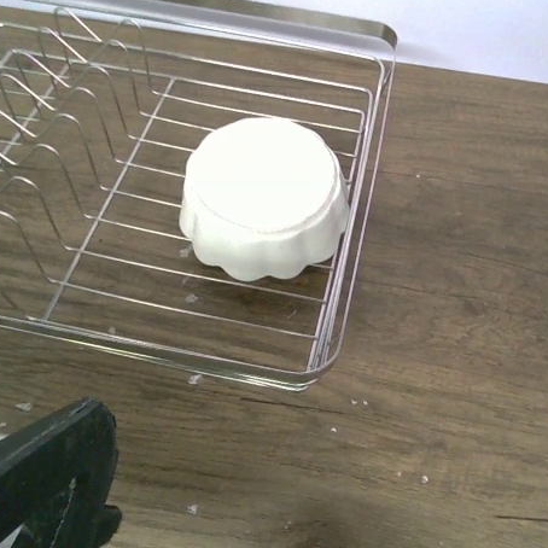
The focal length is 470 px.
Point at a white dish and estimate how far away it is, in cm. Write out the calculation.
Location: (266, 199)
Endpoints: (182, 199), (348, 199)
Size in pixels = 348 - 182 = 166 px
Real size ≈ 12.4 cm
Distance = focal length × real size / size in pixels = 470 × 12.4 / 166 = 35.1 cm
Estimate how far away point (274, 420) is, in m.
0.335
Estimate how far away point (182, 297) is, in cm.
37.8
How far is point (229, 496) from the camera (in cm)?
30.9
